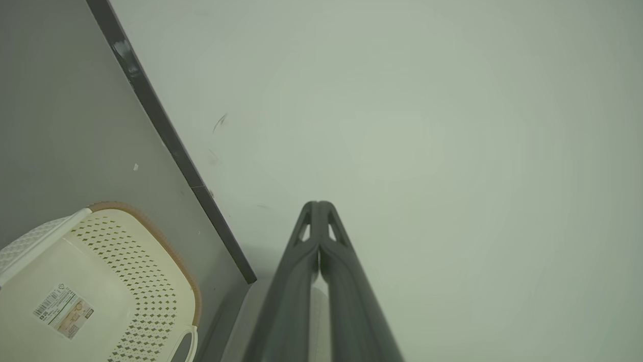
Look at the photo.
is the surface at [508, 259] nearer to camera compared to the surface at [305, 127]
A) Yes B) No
B) No
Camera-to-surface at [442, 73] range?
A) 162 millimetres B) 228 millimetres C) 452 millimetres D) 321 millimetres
C) 452 millimetres
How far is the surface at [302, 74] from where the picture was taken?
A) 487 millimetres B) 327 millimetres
A) 487 millimetres
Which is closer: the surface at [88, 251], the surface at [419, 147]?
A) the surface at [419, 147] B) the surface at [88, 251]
B) the surface at [88, 251]
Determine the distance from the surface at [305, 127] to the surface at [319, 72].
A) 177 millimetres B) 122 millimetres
B) 122 millimetres
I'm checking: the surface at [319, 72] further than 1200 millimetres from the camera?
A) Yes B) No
B) No
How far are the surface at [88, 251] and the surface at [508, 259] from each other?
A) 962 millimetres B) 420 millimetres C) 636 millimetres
A) 962 millimetres
